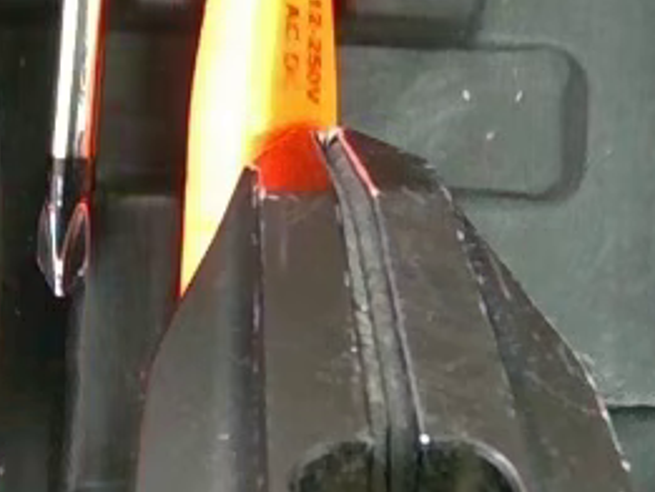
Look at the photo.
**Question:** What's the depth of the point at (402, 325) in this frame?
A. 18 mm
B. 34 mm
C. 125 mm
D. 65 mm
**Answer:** D.

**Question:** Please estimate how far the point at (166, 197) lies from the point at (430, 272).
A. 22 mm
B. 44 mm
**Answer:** B.

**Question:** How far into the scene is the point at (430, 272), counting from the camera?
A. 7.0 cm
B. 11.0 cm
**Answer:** A.

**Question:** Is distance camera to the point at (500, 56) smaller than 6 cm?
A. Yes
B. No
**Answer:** B.

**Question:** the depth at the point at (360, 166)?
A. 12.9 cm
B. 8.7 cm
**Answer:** B.

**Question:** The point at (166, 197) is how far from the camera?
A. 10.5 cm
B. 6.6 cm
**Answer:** A.

